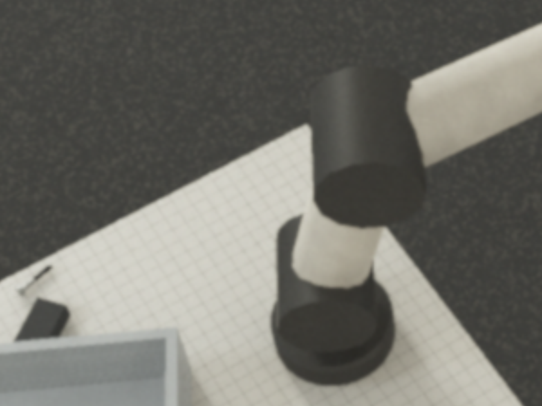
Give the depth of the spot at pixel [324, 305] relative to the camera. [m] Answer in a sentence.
From the lens, the spot at pixel [324, 305] is about 1.3 m away.
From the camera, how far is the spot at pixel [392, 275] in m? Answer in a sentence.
Relative to the camera, the spot at pixel [392, 275] sits at a depth of 1.5 m.
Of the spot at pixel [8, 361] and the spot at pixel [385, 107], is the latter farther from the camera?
no
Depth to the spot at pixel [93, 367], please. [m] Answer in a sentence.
Seen from the camera, the spot at pixel [93, 367] lies at a depth of 1.4 m.
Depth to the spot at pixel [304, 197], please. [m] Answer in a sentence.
In camera coordinates, the spot at pixel [304, 197] has a depth of 1.6 m.
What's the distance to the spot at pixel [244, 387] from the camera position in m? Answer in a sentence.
Looking through the camera, the spot at pixel [244, 387] is about 1.5 m away.
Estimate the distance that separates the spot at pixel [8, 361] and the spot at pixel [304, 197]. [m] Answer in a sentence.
The spot at pixel [304, 197] lies at a distance from the spot at pixel [8, 361] of about 0.3 m.
